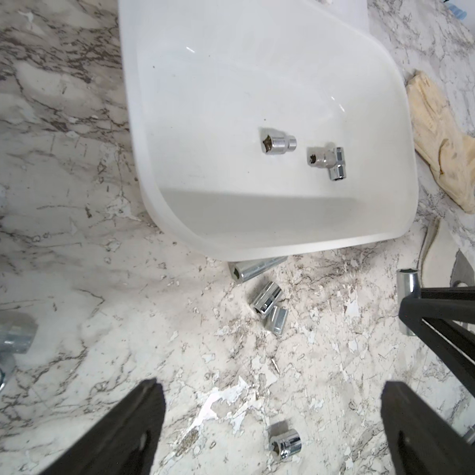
How far to the left or right of where the gripper is pointing is the short socket near [284, 446]? Reply in plain English.

0.4 in to the right or so.

Give the along-axis distance from the fingertip plane to the short socket near [284, 446]. Reply in plain English.

Approx. 2.3 in.

Wrist camera view: which way, up or down, to aim the gripper at the short socket near [284, 446]? Reply in plain English.

Down in the wrist-cam view.

